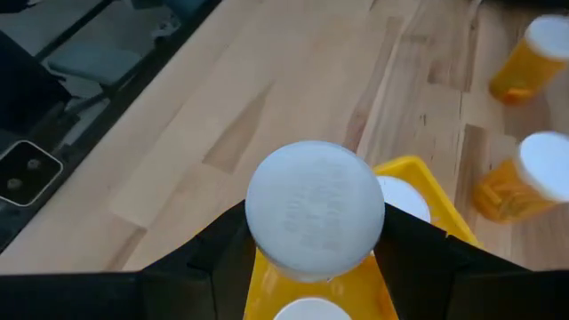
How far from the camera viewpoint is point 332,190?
3.63 inches

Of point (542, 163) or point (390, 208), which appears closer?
point (390, 208)

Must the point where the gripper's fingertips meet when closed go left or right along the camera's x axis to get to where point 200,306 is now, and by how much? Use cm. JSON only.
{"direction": "left", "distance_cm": 2.8}

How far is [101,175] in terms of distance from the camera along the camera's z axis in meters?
0.252

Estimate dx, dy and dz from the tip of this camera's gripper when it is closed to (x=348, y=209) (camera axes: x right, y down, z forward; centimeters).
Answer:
(0.7, -0.4, -2.0)

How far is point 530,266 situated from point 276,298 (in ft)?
0.609

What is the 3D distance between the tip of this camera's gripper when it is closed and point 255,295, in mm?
124

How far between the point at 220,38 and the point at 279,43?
7.0cm

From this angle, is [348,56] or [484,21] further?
[484,21]

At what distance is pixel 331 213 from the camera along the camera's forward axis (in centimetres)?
8.9

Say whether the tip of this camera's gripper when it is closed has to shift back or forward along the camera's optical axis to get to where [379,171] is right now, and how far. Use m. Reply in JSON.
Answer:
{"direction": "forward", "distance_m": 0.082}

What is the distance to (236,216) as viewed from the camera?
0.293 feet

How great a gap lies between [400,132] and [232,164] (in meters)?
0.157

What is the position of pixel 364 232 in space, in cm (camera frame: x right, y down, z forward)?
(2.2, 2.1, 8.7)

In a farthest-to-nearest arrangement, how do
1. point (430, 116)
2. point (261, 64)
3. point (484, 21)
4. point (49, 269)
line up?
point (484, 21)
point (261, 64)
point (430, 116)
point (49, 269)

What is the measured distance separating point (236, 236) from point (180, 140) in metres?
0.215

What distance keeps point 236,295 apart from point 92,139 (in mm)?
264

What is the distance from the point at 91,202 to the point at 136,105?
0.105 metres

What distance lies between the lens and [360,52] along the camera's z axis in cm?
32.3

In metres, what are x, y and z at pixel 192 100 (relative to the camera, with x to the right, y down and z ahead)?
(-0.099, -0.062, 0.294)

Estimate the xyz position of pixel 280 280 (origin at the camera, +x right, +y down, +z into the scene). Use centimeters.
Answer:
(-0.7, 8.5, 20.6)

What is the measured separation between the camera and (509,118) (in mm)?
274

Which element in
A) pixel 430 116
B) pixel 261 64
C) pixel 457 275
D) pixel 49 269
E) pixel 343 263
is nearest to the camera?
pixel 457 275

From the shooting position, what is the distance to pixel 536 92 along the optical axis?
0.289 metres

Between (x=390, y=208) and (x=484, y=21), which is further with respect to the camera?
(x=484, y=21)

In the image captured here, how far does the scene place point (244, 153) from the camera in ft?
0.857

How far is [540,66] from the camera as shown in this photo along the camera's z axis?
24.2 centimetres
